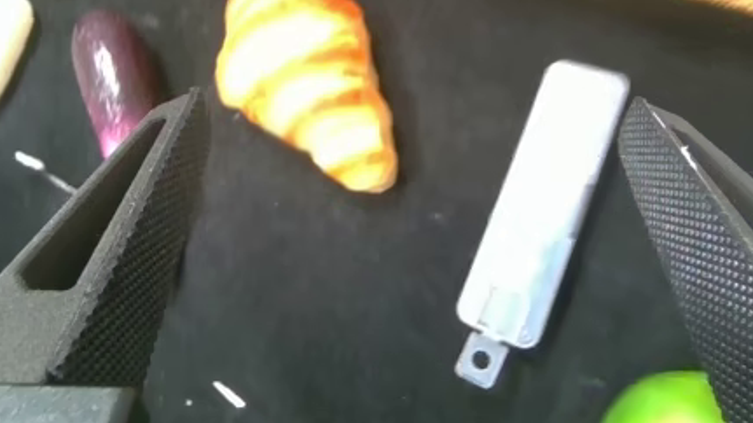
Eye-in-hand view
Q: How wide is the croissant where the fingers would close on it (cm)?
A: About 7.6 centimetres.
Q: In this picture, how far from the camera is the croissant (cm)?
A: About 27.2 centimetres.
